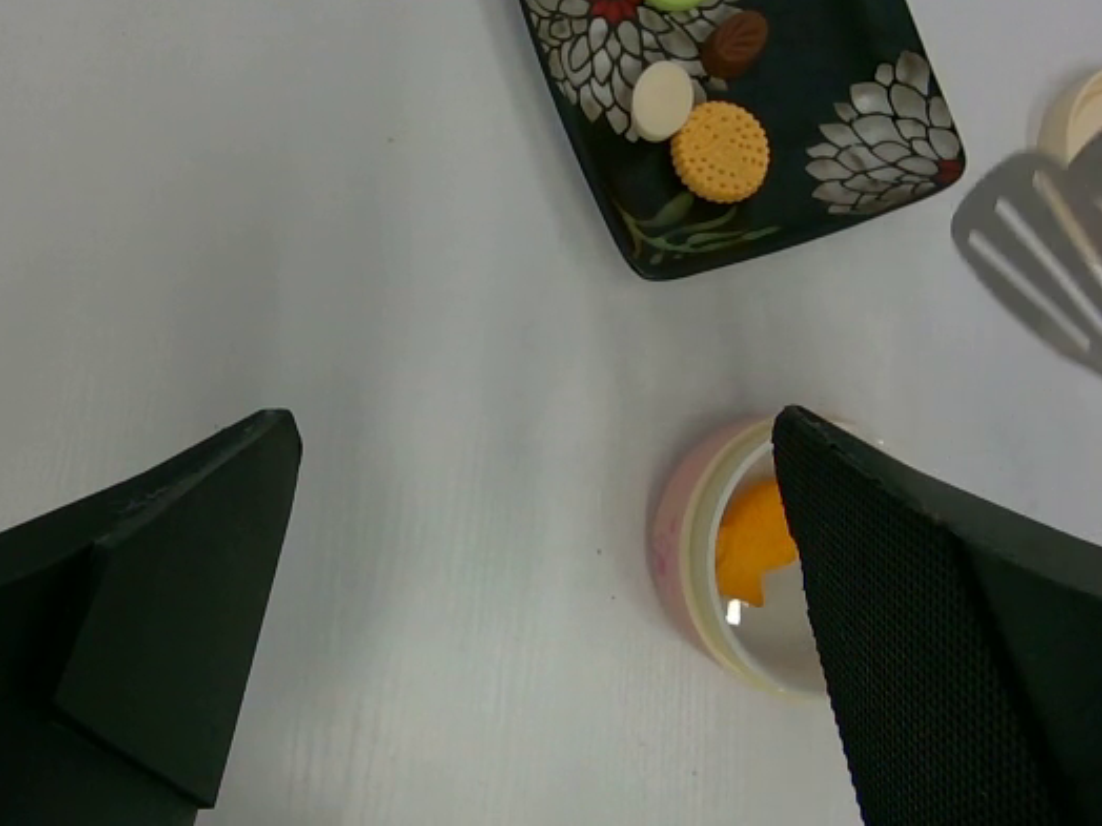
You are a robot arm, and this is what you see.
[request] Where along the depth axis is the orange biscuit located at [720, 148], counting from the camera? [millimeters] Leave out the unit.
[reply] 374
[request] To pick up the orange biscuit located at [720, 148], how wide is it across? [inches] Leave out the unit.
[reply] 1.7
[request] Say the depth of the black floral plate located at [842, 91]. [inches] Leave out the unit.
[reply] 16.0
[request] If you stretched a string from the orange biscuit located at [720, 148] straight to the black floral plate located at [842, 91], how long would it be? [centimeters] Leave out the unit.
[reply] 8.4
